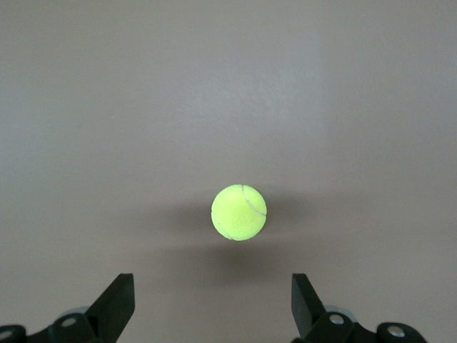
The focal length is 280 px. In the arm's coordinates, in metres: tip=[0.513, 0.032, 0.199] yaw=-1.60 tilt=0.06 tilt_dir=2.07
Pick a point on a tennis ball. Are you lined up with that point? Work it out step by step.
Tennis ball: at (238, 209)
Going straight down, the gripper lands at: (228, 211)
Gap right in the picture: about 0.012 m
Gap up in the picture: about 0.002 m
Picture right, in the arm's axes = (cos(yaw), sin(yaw)) = (cos(-1.60), sin(-1.60)) = (-0.029, -1.000)
Picture up, in the arm's axes = (-sin(yaw), cos(yaw)) = (1.000, -0.029)
Move = gap right * picture right + gap up * picture up = 0.012 * (-0.029, -1.000) + 0.002 * (1.000, -0.029) = (0.002, -0.012) m
New position = tip + move = (0.513, 0.032) + (0.002, -0.012) = (0.515, 0.020) m
Distance to move = sqrt(0.002^2 + (-0.012)^2) = 0.012 m
Lined up (within 0.02 m)? 0.012 < 0.02, so yes
